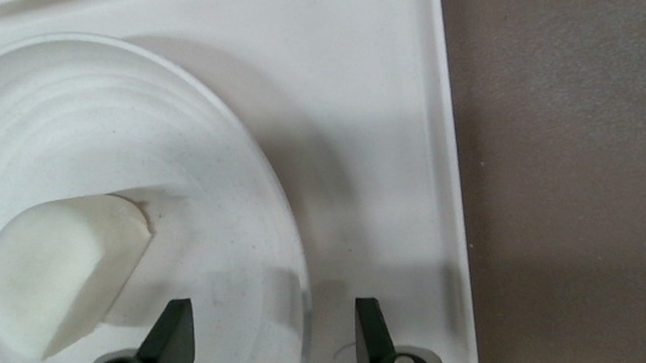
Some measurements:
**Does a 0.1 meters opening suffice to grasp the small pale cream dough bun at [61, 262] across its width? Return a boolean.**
True

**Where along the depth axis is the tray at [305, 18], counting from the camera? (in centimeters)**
17.5 centimeters.

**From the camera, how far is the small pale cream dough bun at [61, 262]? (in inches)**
6.6 inches.

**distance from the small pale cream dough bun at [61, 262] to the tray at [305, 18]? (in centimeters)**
12.5 centimeters.

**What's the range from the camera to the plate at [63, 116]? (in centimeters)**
21.0 centimeters.

